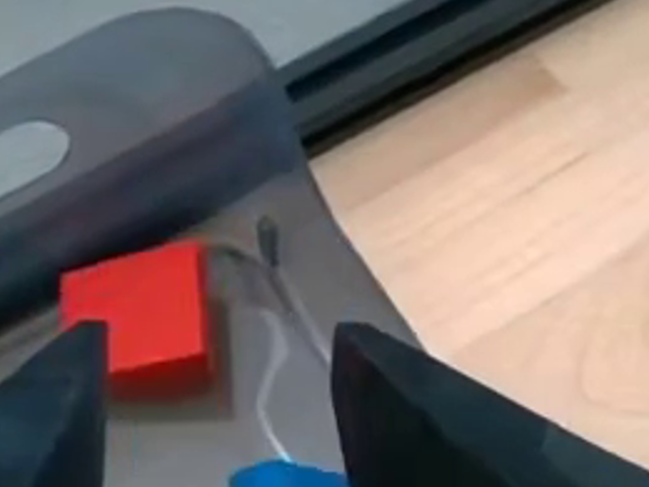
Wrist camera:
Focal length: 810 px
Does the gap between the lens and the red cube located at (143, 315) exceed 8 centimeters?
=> Yes
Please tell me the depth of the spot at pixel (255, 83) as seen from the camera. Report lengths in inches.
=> Depth: 6.2 inches.
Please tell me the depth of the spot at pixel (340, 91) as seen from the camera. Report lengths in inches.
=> It's 8.7 inches away.
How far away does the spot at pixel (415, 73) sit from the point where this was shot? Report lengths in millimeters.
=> Close to 227 millimeters.
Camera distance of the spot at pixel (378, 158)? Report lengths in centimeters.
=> About 23.1 centimeters.
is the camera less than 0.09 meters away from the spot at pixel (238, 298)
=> No
